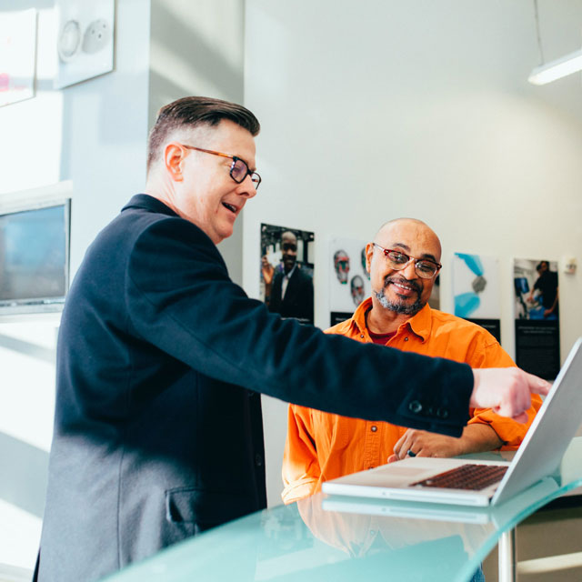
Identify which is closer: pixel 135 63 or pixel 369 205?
pixel 135 63

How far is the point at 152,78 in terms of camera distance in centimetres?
298

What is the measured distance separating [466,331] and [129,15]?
2.14 m

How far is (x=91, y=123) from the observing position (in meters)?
3.20

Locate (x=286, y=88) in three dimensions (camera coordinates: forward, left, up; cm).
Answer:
(388, 2, 120)

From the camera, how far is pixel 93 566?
108cm

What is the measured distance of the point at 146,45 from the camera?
2.98 meters

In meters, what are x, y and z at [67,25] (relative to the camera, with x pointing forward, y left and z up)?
(3.33, 1.13, 1.35)

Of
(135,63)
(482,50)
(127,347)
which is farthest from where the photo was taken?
(482,50)

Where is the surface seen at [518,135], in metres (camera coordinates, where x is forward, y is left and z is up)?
(5.25, -1.82, 1.24)

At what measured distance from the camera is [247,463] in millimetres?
1170

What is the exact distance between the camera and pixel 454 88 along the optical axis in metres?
4.82

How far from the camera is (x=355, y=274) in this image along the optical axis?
405cm

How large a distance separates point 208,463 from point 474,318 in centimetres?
397

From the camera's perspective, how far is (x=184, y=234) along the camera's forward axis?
108 cm

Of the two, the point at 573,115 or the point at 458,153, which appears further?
the point at 573,115

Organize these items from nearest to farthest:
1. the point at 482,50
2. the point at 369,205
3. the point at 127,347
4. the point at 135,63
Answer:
the point at 127,347, the point at 135,63, the point at 369,205, the point at 482,50

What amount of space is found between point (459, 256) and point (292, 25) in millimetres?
1955

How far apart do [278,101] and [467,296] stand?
2012 mm

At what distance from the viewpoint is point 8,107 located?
3.62 metres

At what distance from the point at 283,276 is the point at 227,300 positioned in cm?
272

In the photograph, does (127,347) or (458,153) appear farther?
(458,153)

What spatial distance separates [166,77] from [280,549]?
263cm
